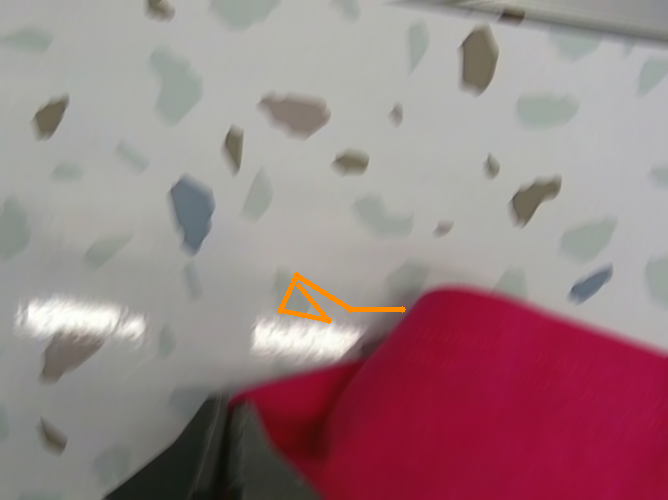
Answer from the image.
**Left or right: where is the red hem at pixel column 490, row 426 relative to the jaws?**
right

